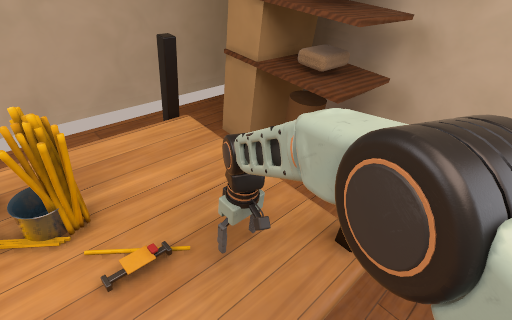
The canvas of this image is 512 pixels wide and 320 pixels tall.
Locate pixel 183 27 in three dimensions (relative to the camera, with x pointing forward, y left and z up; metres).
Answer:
(2.729, 0.659, 1.205)

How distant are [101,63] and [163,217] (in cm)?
212.3

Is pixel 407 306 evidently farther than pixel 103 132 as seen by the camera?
No

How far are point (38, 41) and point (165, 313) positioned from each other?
2256 millimetres

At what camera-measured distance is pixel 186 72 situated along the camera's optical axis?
2.98 metres

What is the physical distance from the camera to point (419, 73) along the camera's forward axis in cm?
209.6

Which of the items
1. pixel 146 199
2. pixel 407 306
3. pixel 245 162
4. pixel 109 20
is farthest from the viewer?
pixel 109 20

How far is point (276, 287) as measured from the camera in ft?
2.06

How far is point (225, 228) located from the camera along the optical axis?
60.6cm

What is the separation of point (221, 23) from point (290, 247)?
2.80 metres

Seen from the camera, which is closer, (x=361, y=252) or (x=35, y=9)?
(x=361, y=252)

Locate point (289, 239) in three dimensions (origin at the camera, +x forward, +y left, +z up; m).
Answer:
(0.735, -0.082, -0.195)

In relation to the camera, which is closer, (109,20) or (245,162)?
(245,162)

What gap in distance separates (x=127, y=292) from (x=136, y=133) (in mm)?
603

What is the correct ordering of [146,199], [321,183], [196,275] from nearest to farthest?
[321,183] < [196,275] < [146,199]

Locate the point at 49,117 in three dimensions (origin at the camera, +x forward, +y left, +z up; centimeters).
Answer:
(231.3, 159.1, 32.7)

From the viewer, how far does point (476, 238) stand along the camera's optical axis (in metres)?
0.14

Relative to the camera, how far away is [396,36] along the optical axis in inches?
83.49

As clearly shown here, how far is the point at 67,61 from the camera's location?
7.270ft

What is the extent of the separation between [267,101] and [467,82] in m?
1.32

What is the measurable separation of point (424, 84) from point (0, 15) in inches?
109.57

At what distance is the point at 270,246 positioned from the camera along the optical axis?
0.71 m

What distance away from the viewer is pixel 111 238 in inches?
26.87
